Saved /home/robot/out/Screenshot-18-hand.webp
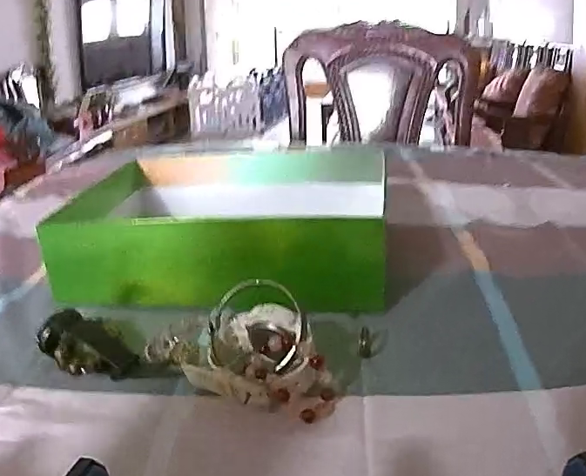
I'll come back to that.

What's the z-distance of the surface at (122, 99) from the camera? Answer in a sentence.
The scene depth at the surface at (122, 99) is 179.5in.
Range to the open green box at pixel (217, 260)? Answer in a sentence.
Looking through the camera, the open green box at pixel (217, 260) is about 15.2in away.
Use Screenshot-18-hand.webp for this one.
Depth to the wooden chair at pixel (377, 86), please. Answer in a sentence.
Relative to the camera, the wooden chair at pixel (377, 86) sits at a depth of 46.8in.
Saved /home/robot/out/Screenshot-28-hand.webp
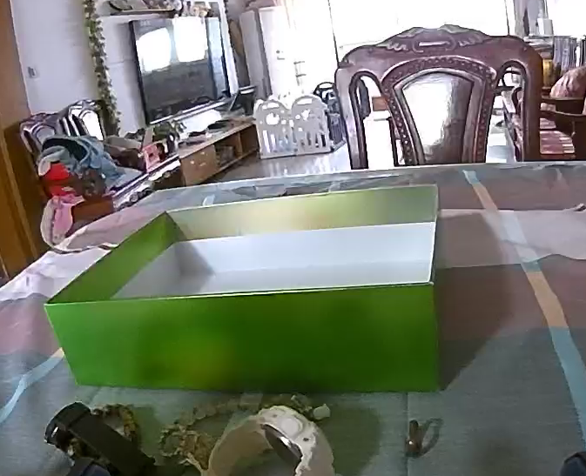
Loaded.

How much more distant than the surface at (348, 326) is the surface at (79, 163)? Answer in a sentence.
The depth of the surface at (79, 163) minus the depth of the surface at (348, 326) comes out to 111.4in.
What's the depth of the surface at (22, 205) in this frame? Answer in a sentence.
The depth of the surface at (22, 205) is 125.0in.
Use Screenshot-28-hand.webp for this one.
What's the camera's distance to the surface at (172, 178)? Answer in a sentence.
The surface at (172, 178) sits 158.8in from the camera.
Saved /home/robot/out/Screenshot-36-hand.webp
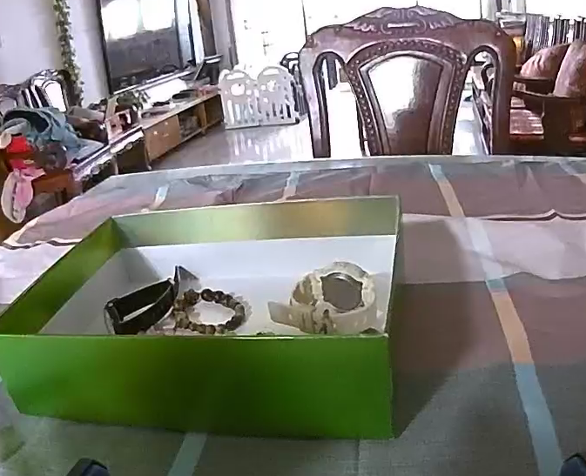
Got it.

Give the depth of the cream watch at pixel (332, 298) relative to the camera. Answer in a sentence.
Along the camera's viewing axis, the cream watch at pixel (332, 298) is 16.0in out.
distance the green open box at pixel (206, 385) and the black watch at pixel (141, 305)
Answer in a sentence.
The straight-line distance between the green open box at pixel (206, 385) and the black watch at pixel (141, 305) is 7.0in.
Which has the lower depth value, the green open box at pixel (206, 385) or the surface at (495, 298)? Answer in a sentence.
Between the surface at (495, 298) and the green open box at pixel (206, 385), the nearer to the camera turns out to be the green open box at pixel (206, 385).
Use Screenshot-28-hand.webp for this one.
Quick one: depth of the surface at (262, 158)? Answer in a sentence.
The estimated depth of the surface at (262, 158) from the camera is 209.5in.
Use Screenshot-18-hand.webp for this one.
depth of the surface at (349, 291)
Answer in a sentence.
In camera coordinates, the surface at (349, 291) has a depth of 15.0in.
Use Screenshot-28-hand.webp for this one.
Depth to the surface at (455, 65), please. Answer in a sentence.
The surface at (455, 65) sits 42.0in from the camera.
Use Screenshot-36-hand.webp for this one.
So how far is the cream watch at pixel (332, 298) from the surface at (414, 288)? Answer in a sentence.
The surface at (414, 288) lies at a distance from the cream watch at pixel (332, 298) of about 3.1in.
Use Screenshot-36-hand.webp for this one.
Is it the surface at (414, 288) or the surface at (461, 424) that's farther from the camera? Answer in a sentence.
Of the surface at (414, 288) and the surface at (461, 424), the more distant from the viewpoint is the surface at (414, 288).
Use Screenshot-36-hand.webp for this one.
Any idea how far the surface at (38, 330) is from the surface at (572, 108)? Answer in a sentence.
The real-world distance between the surface at (38, 330) and the surface at (572, 108) is approximately 103.1in.
